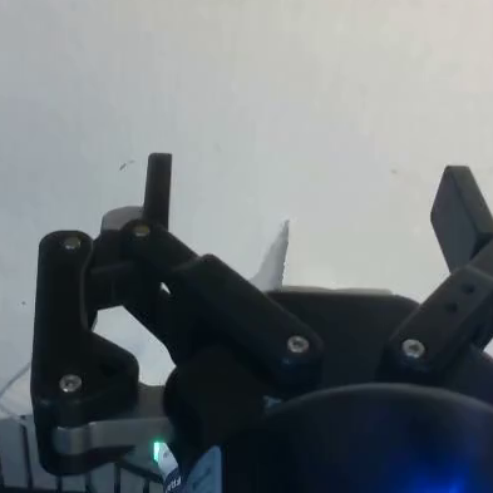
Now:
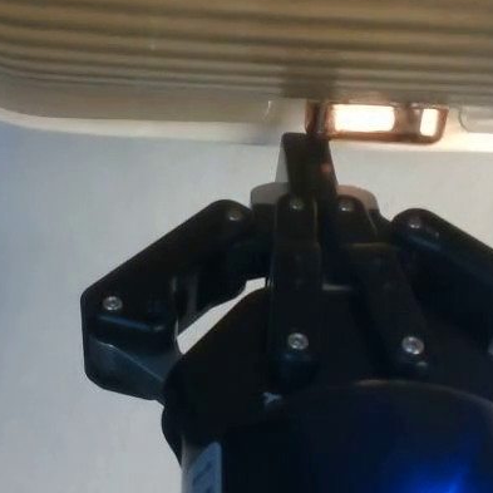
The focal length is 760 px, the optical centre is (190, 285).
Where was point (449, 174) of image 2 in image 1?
out of view
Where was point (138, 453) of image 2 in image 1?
[119, 76]
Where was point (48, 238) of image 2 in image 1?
out of view
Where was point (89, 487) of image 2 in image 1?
[84, 115]
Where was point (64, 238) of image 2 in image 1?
out of view
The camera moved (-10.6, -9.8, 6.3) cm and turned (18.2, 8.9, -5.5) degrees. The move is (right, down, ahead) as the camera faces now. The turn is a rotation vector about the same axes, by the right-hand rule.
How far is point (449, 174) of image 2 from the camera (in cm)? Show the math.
Match in image 1: out of view, so can't triangulate
Estimated depth: about 44.8 cm
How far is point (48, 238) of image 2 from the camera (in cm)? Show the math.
Match in image 1: out of view, so can't triangulate
Estimated depth: about 46.6 cm
